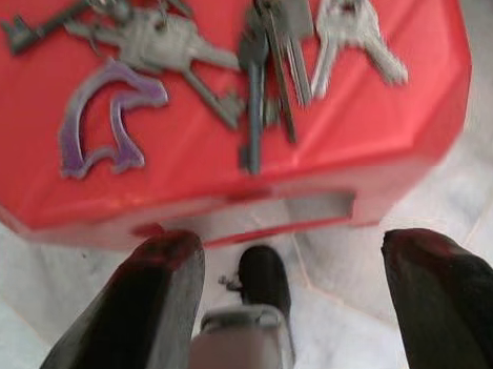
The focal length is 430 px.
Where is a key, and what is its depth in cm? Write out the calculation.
Position in the image: (253, 45)
Endpoints: (253, 19), (253, 173)
Size in the image = 173 − 19 = 154 px
Real size ≈ 7.0 cm
Distance from the camera = focal length × real size ÷ size in the image = 430 × 7.0 ÷ 154 = 19.5 cm
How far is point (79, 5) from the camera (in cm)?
20.1
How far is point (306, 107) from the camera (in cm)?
19.7
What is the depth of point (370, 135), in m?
0.20
